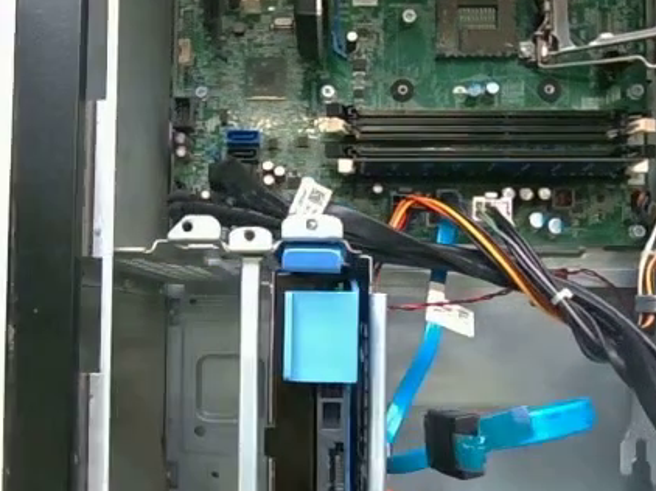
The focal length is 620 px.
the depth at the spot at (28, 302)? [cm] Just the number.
15.9
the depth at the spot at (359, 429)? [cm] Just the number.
18.4
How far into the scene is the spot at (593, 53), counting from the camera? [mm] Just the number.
328
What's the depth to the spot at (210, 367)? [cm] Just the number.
32.5
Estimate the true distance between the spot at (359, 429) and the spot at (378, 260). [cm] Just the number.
9.4
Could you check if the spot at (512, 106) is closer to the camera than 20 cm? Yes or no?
no
